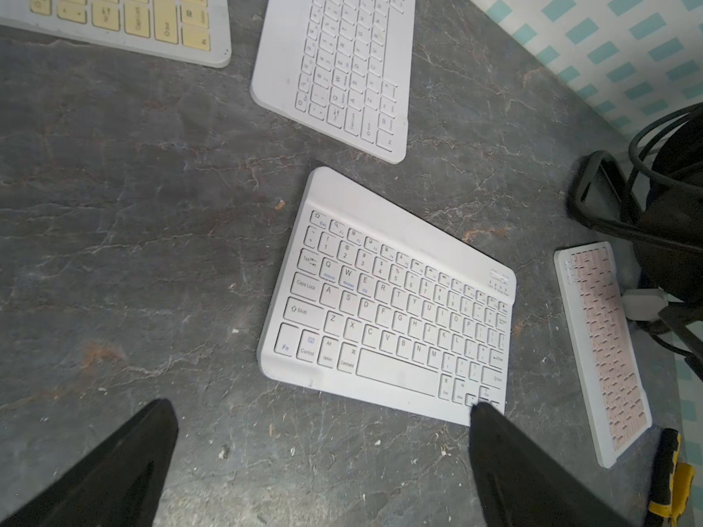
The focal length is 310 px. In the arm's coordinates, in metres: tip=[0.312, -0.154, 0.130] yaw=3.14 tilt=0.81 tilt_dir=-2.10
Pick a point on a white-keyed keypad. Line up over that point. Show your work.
White-keyed keypad: pixel (388, 312)
Where the gripper would land: (234, 365)
Offset right in the picture ~ 0.123 m
Offset up in the picture ~ 0.032 m
Picture right, in the arm's axes = (cos(yaw), sin(yaw)) = (cos(3.14), sin(3.14)) = (-1.000, 0.002)
Picture up, in the arm's axes = (-sin(yaw), cos(yaw)) = (-0.002, -1.000)
Move = offset right * picture right + offset up * picture up = 0.123 * (-1.000, 0.002) + 0.032 * (-0.002, -1.000) = (-0.123, -0.032) m
Goal = tip + move = (0.312, -0.154) + (-0.123, -0.032) = (0.189, -0.186) m
Distance to move = sqrt((-0.123)**2 + (-0.032)**2) = 0.127 m
Lined up already (within 0.02 m)? 0.127 >= 0.02, so no
